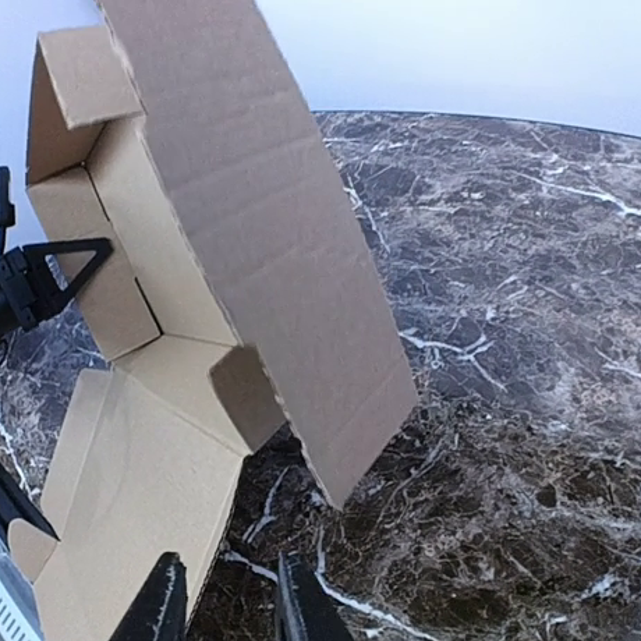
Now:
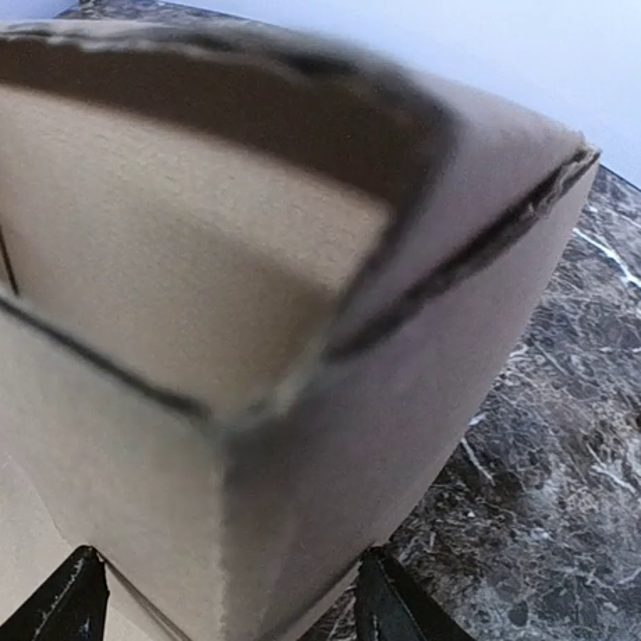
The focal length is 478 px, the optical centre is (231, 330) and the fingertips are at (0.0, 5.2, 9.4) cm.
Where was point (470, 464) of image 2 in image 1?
[484, 380]
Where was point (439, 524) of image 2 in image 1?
[461, 427]
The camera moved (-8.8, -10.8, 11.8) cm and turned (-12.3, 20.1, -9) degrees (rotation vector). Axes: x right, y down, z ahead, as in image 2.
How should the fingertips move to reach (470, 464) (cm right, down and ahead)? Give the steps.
In image 1: (484, 380)
Lens distortion: significant, but it mostly cancels in the depth
Without the rotation = (484, 380) rotated by (12.3, -20.1, 9) degrees = (294, 299)
Parallax in x = 294 - 470 = -176 px
Pixels from centre = 294 - 231 = 63 px
Depth = (focal length × move right - pixels from centre × move ahead) / parallax = (478 × (-8.8) - 63 × 11.8) / (-176) = (-4206.4 - 743.4) / (-176) = -4949.8 / (-176) = 28.1 cm
Right of the camera ≈ 15.8 cm
Down from the camera ≈ 8.9 cm
From the fingertips = (right, down, depth) - fingertips = (15.8, 8.9, 28.1) - (0.0, 5.2, 9.4) = (15.8, 3.7, 18.7) cm
Would the fingertips close on that exact spot? no
